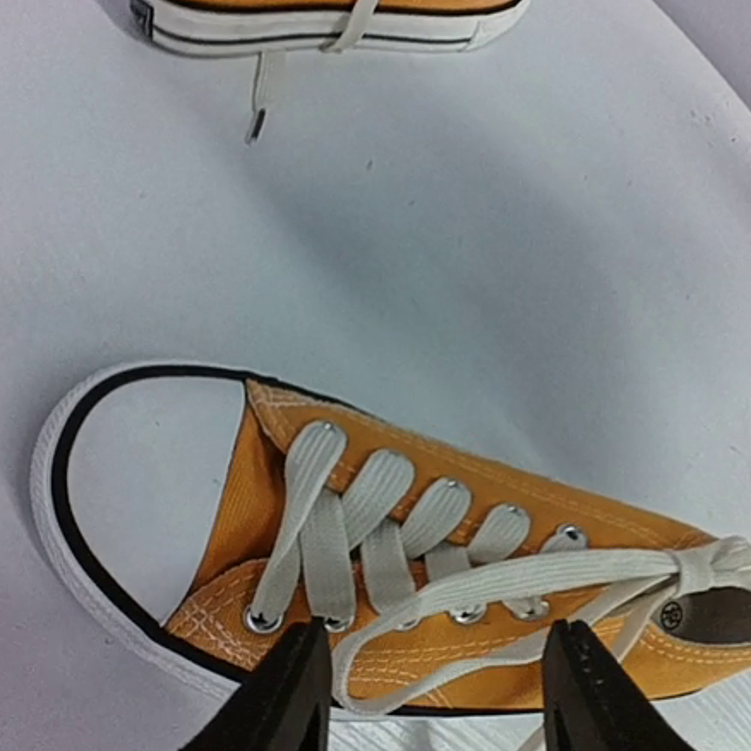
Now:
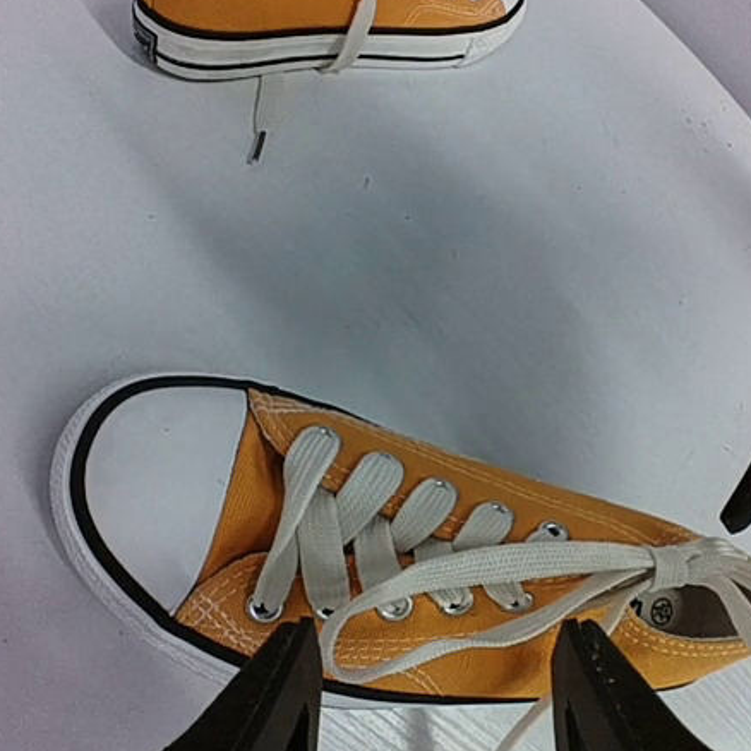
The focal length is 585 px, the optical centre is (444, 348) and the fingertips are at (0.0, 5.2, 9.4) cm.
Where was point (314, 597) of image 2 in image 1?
[317, 606]
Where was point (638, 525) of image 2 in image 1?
[657, 528]
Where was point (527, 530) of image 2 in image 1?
[544, 534]
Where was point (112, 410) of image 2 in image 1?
[98, 401]
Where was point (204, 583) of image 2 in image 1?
[198, 592]
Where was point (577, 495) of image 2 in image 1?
[594, 497]
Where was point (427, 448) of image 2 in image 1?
[438, 446]
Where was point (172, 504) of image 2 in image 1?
[163, 505]
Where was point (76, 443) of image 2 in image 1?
[58, 436]
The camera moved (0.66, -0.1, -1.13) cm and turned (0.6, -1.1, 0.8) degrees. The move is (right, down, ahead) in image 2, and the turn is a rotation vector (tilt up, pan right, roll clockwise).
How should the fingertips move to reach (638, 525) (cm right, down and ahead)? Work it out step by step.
In image 1: (657, 528)
Lens distortion: too large to triangulate
Depth ~ 16.4 cm
Right of the camera ~ 5.8 cm
Down from the camera ~ 5.3 cm
From the fingertips = (right, down, depth) - fingertips = (5.8, 5.3, 16.4) - (0.0, 5.2, 9.4) = (5.8, 0.1, 7.0) cm
Is that point where the fingertips would close? no
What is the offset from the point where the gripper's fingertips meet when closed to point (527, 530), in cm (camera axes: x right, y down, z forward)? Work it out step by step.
In image 1: (544, 534)
Lens distortion: small
Without the rotation = (544, 534) rotated by (-0.6, 1.1, -0.8) degrees = (559, 540)
Shift in x = 559 - 527 = 32 px
Pixels from centre = 559 - 444 = 115 px
Depth = (focal length * move right - pixels from centre * move ahead) / shift = (585 * 0.66 - 115 * (-1.13)) / 32 = (386.1 - (-129.95)) / 32 = 516.05 / 32 = 16.1 cm
Right of the camera ~ 2.4 cm
Down from the camera ~ 5.2 cm
From the fingertips = (right, down, depth) - fingertips = (2.4, 5.2, 16.1) - (0.0, 5.2, 9.4) = (2.4, 0.0, 6.7) cm
Is that point where the fingertips would close? no
